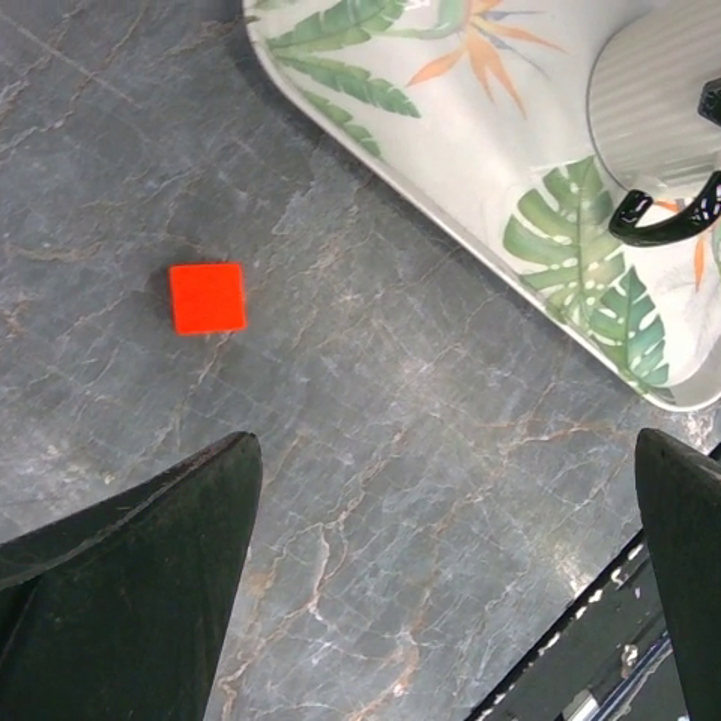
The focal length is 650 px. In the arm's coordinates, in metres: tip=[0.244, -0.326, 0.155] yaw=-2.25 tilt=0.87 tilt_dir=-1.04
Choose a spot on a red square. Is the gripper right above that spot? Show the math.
Red square: pixel (206, 286)
Going straight down, the gripper lands at: (316, 380)
Gap right in the picture ≈ -0.045 m
Gap up in the picture ≈ 0.040 m
Picture right, in the arm's axes = (cos(yaw), sin(yaw)) = (cos(-2.25), sin(-2.25)) = (-0.628, -0.778)
Picture up, in the arm's axes = (-sin(yaw), cos(yaw)) = (0.778, -0.628)
Move = gap right × picture right + gap up × picture up = -0.045 × (-0.628, -0.778) + 0.040 × (0.778, -0.628) = (0.059, 0.010) m
Target = tip + move = (0.244, -0.326) + (0.059, 0.010) = (0.303, -0.316) m
Length of the move = √(0.059² + 0.010²) = 0.060 m
Lined up (within 0.02 m)? 0.060 ≥ 0.02, so no
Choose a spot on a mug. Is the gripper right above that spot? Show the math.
Mug: pixel (697, 38)
Going straight down, the gripper lands at: (316, 380)
Gap right in the picture ≈ 0.135 m
Gap up in the picture ≈ 0.136 m
Picture right, in the arm's axes = (cos(yaw), sin(yaw)) = (cos(-2.25), sin(-2.25)) = (-0.628, -0.778)
Picture up, in the arm's axes = (-sin(yaw), cos(yaw)) = (0.778, -0.628)
Move = gap right × picture right + gap up × picture up = 0.135 × (-0.628, -0.778) + 0.136 × (0.778, -0.628) = (0.021, -0.190) m
Target = tip + move = (0.244, -0.326) + (0.021, -0.190) = (0.265, -0.516) m
Length of the move = √(0.021² + (-0.190)²) = 0.191 m
Lined up (within 0.02 m)? 0.191 ≥ 0.02, so no
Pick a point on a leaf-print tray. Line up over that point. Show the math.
Leaf-print tray: pixel (440, 81)
Going straight down, the gripper lands at: (316, 380)
Gap right in the picture ≈ 0.054 m
Gap up in the picture ≈ 0.130 m
Picture right, in the arm's axes = (cos(yaw), sin(yaw)) = (cos(-2.25), sin(-2.25)) = (-0.628, -0.778)
Picture up, in the arm's axes = (-sin(yaw), cos(yaw)) = (0.778, -0.628)
Move = gap right × picture right + gap up × picture up = 0.054 × (-0.628, -0.778) + 0.130 × (0.778, -0.628) = (0.067, -0.124) m
Target = tip + move = (0.244, -0.326) + (0.067, -0.124) = (0.311, -0.450) m
Length of the move = √(0.067² + (-0.124)²) = 0.141 m
Lined up before the move (within 0.02 m)? 0.141 ≥ 0.02, so no
